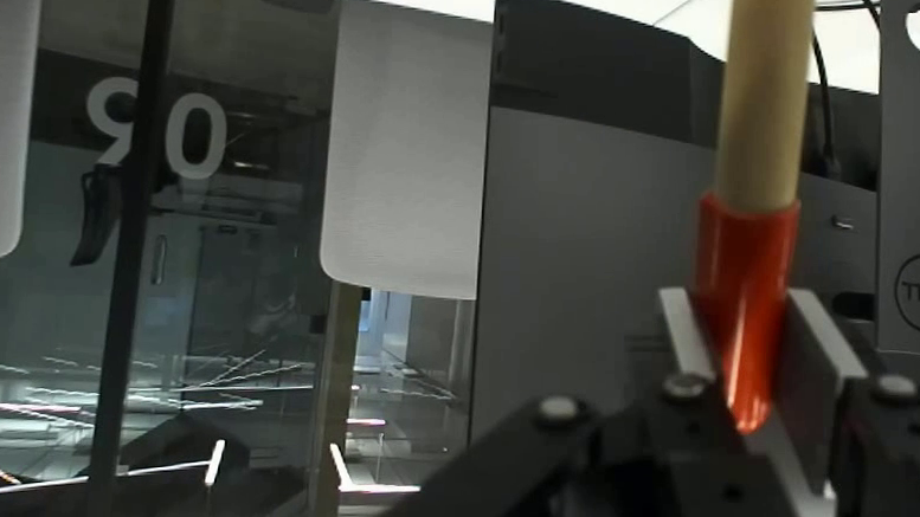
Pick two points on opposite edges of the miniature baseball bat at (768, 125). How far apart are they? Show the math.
Real size ≈ 1.5 cm
Endpoints: (718, 120), (803, 129)
Size in pixels = √((803 − 718)² + (129 − 120)²) = 85 px
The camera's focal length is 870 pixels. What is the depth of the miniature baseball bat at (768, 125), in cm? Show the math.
Distance from the camera = focal length × real size ÷ size in pixels = 870 × 1.5 ÷ 85 = 15.4 cm
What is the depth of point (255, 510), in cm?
509.7
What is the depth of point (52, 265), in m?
4.470
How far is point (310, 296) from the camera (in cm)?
511.5
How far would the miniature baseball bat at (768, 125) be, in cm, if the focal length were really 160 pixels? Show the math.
Distance from the camera = focal length × real size ÷ size in pixels = 160 × 1.5 ÷ 85 = 2.8 cm
